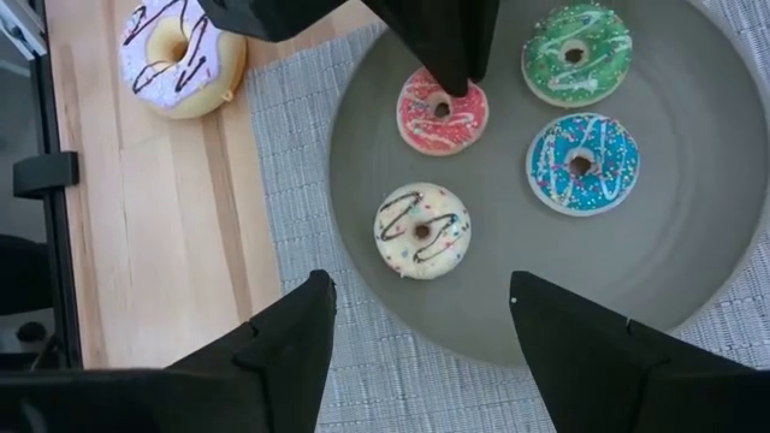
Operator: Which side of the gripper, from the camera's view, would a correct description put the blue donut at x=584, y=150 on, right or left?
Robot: right
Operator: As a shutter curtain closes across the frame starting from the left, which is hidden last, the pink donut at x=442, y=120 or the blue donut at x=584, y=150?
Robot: the blue donut
